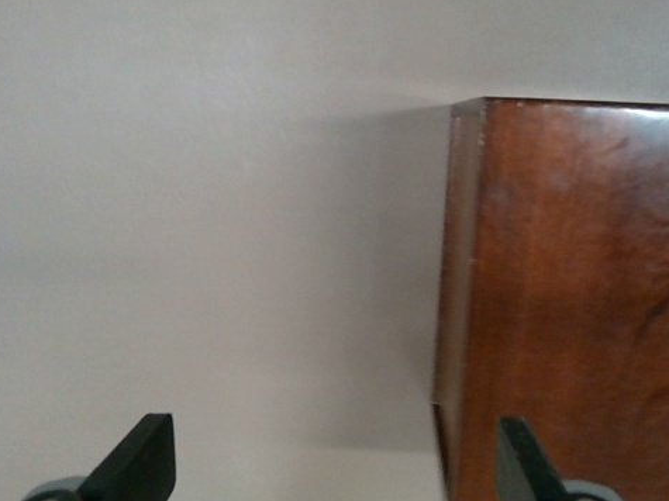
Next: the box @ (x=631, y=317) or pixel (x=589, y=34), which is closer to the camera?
The box @ (x=631, y=317) is closer.
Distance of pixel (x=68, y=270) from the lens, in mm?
655 millimetres, roughly.
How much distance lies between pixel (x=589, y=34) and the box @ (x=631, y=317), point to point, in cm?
Best guess: 31.2 centimetres.
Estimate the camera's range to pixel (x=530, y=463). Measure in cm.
About 12.2 centimetres from the camera.
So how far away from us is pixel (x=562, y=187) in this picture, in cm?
Close to 36.5 centimetres.
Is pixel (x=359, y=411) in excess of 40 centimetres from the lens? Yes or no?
yes
